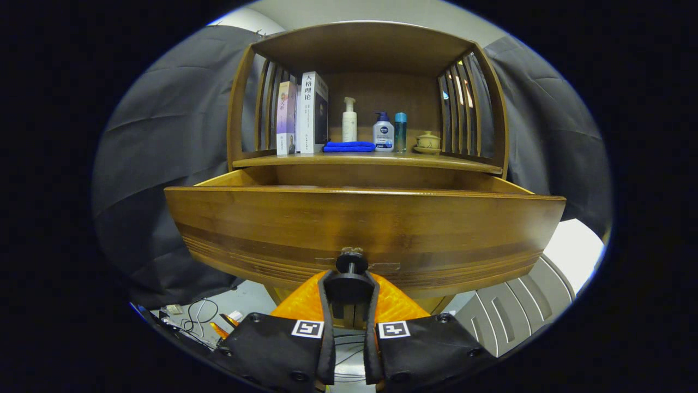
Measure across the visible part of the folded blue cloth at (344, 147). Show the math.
True span ≈ 13.2 cm
Endpoints: (323, 147), (375, 147)
Apparent span = 375 − 323 = 52 px
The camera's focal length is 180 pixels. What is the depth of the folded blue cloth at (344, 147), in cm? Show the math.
Depth = focal length × true span ÷ apparent span = 180 × 13.2 ÷ 52 = 45.7 cm
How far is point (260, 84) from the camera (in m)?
0.311
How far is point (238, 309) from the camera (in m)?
0.624
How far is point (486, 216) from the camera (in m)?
0.130
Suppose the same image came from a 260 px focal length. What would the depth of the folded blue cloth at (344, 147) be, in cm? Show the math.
Depth = focal length × true span ÷ apparent span = 260 × 13.2 ÷ 52 = 66.0 cm
